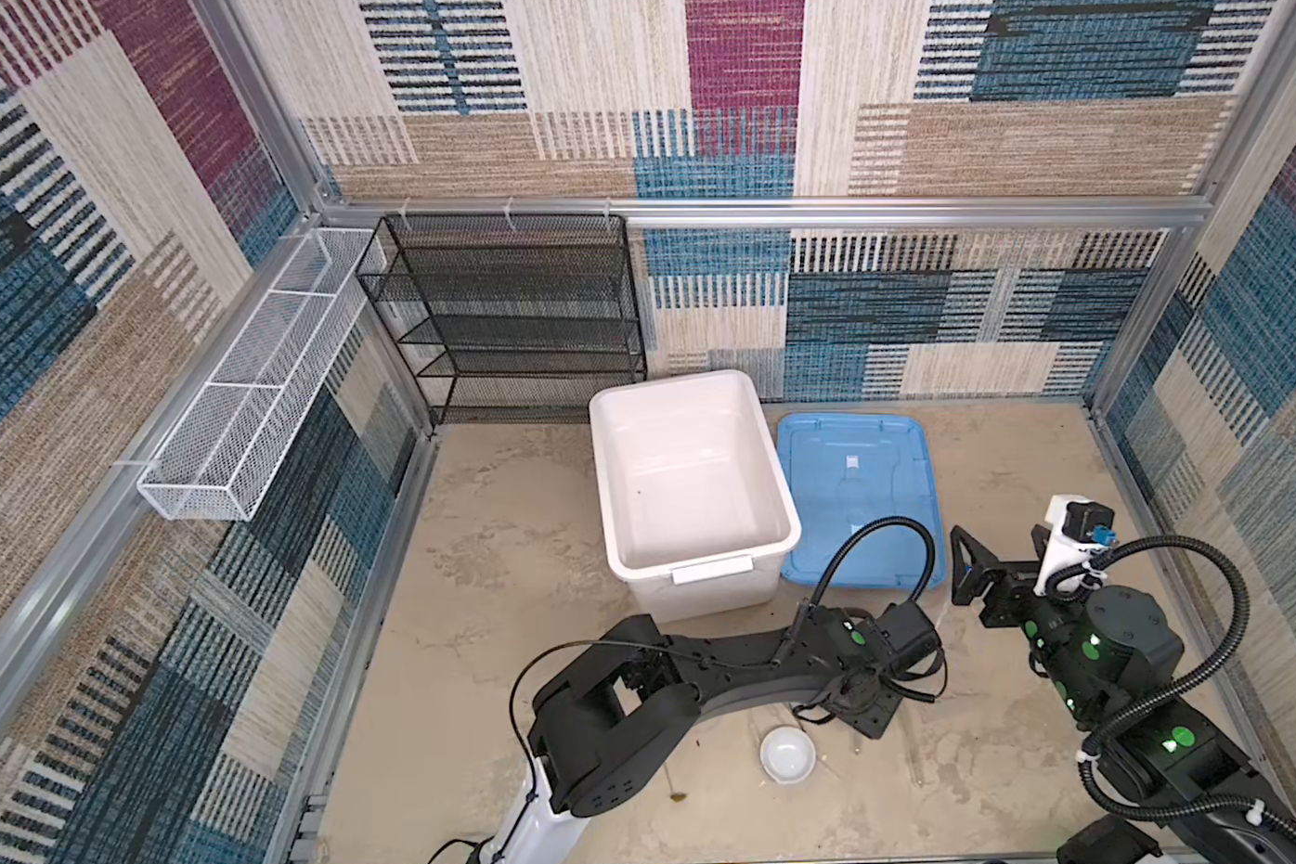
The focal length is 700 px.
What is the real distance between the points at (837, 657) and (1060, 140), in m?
0.759
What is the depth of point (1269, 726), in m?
0.896
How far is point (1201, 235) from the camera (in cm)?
100.4
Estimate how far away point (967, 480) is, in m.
1.144
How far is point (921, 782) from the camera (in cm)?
83.3
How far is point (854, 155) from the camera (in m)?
0.939
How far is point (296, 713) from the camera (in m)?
0.892
